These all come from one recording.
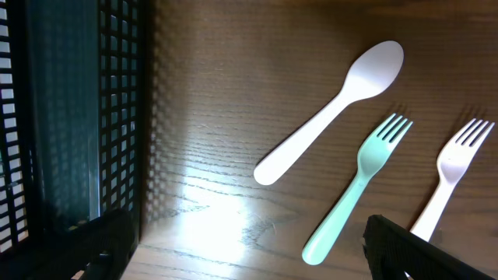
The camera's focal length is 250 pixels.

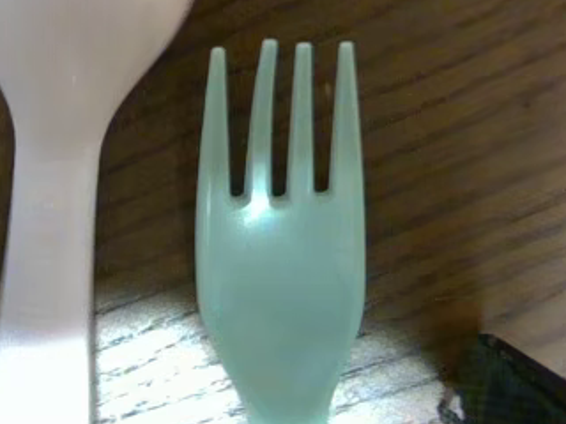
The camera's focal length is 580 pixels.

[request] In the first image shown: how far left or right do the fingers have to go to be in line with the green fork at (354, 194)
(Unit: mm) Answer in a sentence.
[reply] Lining my fingers up with the green fork at (354, 194) takes a sideways move of 96 mm right.
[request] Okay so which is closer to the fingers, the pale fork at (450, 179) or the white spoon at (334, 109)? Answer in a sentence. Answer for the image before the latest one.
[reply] Weighing the pale fork at (450, 179) against the white spoon at (334, 109), the one closer to the hand is the white spoon.
